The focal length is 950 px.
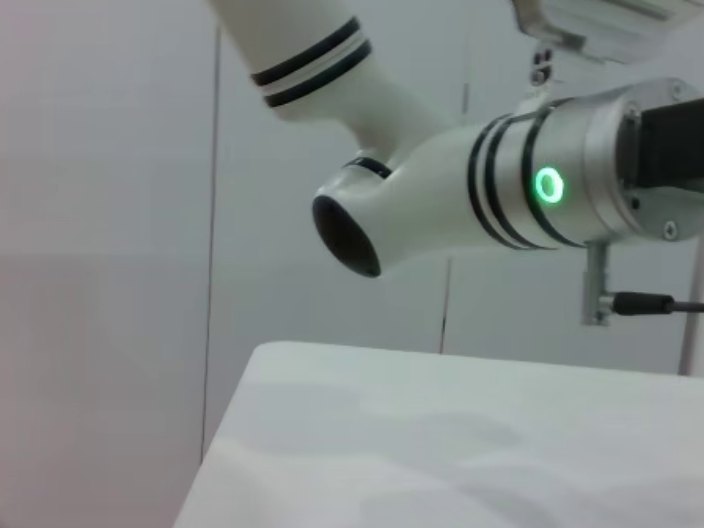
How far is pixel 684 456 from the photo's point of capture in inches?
23.14

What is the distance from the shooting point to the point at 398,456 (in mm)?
549

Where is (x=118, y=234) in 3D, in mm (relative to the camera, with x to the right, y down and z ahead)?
(-334, -42, 1402)

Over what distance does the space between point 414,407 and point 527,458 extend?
89mm

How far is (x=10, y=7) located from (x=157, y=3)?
0.209 meters

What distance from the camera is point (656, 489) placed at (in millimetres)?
539

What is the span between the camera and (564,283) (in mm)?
1277

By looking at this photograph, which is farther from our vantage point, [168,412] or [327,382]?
[168,412]

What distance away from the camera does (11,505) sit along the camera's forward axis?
1.520 metres

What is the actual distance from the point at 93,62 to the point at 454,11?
1.662 ft

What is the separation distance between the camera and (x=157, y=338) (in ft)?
4.681

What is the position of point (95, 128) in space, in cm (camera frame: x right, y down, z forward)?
(-36.0, -19.1, 137.5)

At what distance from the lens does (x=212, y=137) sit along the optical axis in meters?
1.352

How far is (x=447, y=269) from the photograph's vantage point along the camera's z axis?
4.341 ft

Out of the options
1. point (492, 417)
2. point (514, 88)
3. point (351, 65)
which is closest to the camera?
point (351, 65)

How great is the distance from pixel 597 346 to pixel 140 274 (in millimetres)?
661

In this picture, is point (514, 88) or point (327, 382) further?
point (514, 88)

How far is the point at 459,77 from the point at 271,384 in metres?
0.728

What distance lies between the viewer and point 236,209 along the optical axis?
1.365 metres

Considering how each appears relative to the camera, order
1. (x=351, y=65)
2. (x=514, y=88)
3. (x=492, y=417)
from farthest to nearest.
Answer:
(x=514, y=88) → (x=492, y=417) → (x=351, y=65)

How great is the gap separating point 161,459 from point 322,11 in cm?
110.0

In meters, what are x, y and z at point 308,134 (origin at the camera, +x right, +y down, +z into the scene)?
(-0.060, -0.180, 1.324)

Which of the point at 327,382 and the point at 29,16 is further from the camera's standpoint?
the point at 29,16
